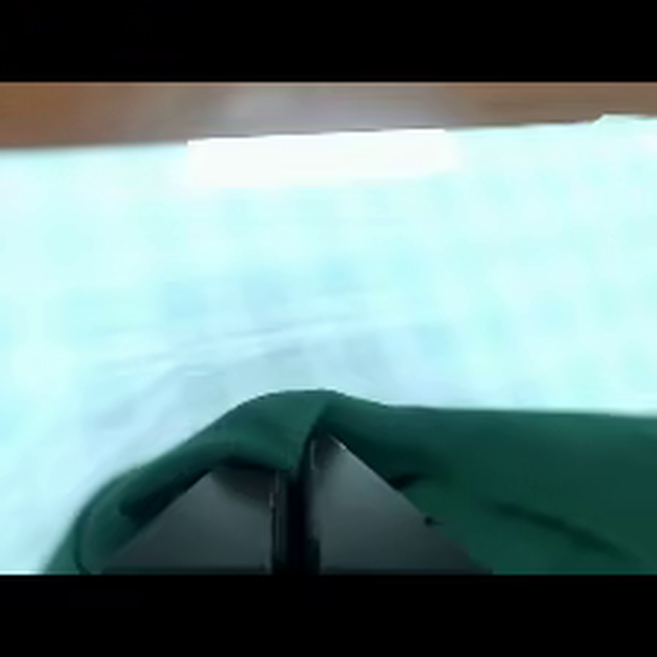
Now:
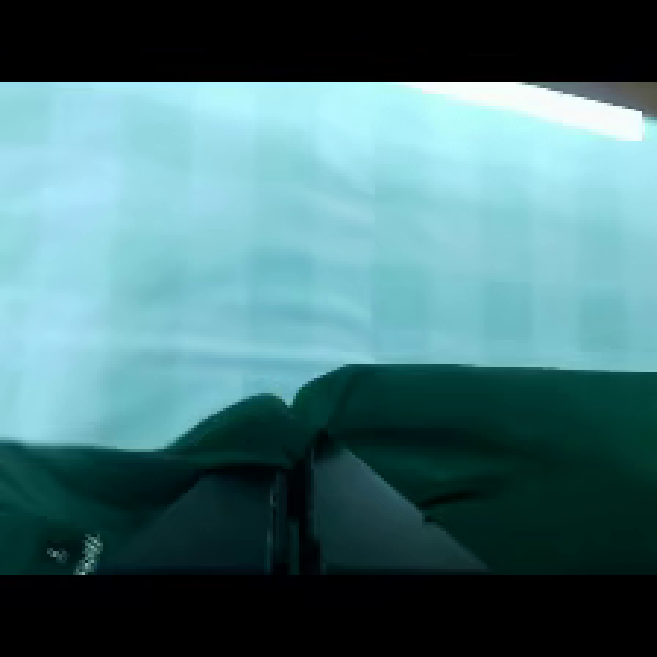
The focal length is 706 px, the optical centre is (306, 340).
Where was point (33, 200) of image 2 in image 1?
out of view
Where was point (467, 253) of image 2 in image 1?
[222, 269]
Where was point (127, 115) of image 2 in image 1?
out of view
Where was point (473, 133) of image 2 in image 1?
[202, 187]
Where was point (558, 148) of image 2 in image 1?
[270, 180]
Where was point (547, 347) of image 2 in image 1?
[303, 318]
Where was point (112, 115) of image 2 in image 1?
out of view
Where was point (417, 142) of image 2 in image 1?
[161, 203]
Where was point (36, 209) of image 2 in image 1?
out of view
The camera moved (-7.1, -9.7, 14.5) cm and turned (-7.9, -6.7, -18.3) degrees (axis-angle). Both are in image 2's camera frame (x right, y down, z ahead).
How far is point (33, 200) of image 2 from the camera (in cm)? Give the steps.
Match in image 1: out of view, so can't triangulate
Estimated depth ≈ 37.9 cm
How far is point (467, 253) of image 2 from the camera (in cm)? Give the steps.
Match in image 1: (222, 269)
Lens distortion: small
Corrected for the turn = (222, 269) rotated by (7.9, 6.7, 18.3) degrees = (345, 161)
Parallax in x = 345 − 467 = -122 px
Pixels from centre = 345 − 306 = 39 px
Depth = (focal length × move right − pixels from centre × move ahead) / parallax = (706 × (-7.1) − 39 × 14.5) / (-122) = (-5012.6 − 565.5) / (-122) = -5578.1 / (-122) = 45.7 cm
